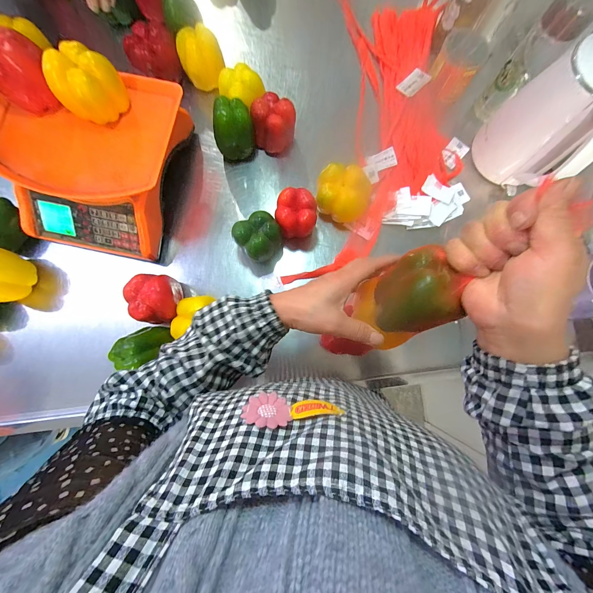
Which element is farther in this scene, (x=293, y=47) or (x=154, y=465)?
(x=293, y=47)

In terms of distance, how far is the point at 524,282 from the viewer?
19.8 centimetres

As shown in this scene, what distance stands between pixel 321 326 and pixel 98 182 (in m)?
0.397

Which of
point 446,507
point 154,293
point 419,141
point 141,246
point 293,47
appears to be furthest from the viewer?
point 293,47

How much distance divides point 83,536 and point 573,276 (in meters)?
0.328

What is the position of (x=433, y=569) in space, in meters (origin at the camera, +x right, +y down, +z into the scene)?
(0.072, 0.143, 0.144)

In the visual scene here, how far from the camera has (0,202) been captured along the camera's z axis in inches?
19.57

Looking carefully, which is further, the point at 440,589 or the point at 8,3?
the point at 8,3

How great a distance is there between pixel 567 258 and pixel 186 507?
0.287 m

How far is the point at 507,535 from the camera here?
0.532 feet

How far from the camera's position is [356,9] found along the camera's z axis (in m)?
0.641

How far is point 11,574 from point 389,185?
62.3 cm

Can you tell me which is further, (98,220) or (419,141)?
(419,141)

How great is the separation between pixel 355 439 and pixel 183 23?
75.6 cm

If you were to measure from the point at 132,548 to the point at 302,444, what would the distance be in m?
0.100

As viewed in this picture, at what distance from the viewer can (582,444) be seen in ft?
0.716

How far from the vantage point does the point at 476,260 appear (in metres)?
0.229

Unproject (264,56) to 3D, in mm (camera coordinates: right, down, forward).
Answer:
(-72, -537, 613)

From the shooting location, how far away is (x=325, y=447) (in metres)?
0.180

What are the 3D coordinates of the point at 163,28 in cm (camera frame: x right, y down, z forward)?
(-24.8, -50.0, 51.1)

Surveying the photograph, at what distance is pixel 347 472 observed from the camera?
16.2 centimetres

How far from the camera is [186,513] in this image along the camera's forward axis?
0.485 ft

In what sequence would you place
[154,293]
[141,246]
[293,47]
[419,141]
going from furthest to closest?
[293,47] → [419,141] → [141,246] → [154,293]
